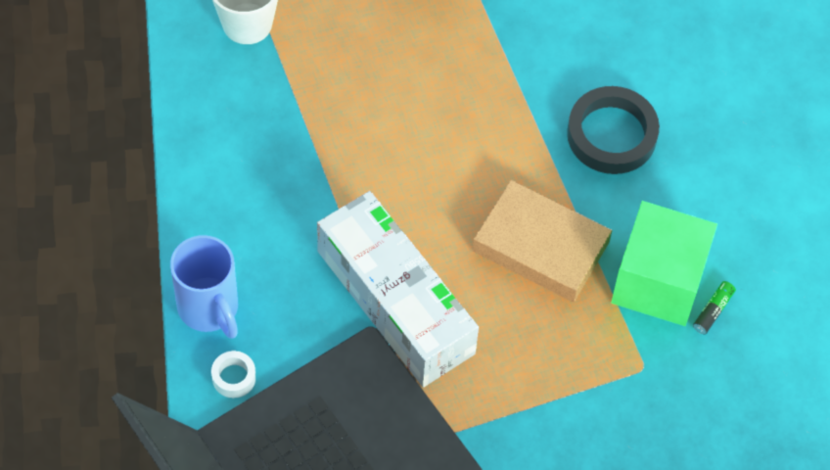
<question>What depth would a depth sensor at the camera report for the mug @ 206,285 in m? Just the number.</question>
<answer>2.41</answer>
<question>Give me the range from the camera to the point at 450,242. (in m) Just the number.</question>
<answer>2.45</answer>
<question>How far is the point at 677,232 from where the picture was taken in m? Just the number.</question>
<answer>2.36</answer>
<question>What's the distance to the box @ 396,288 from the camera position in m? Just the number.</question>
<answer>2.34</answer>
<question>Can you measure the point at 677,232 to the box @ 396,288 in m? Just the number.</question>
<answer>0.31</answer>
